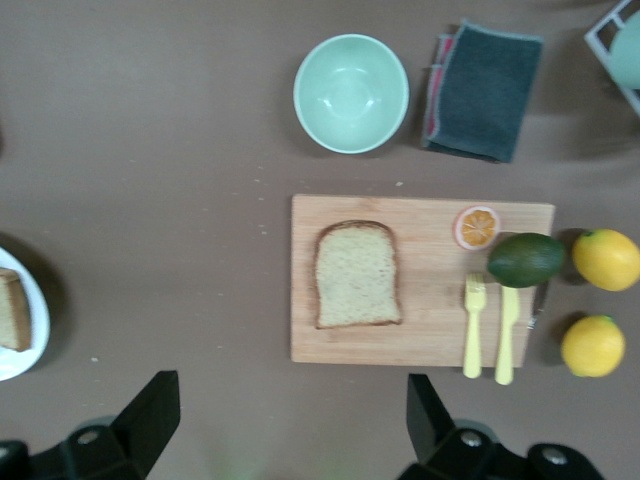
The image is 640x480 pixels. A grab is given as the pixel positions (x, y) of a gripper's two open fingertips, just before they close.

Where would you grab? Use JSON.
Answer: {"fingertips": [[514, 225], [524, 289]]}

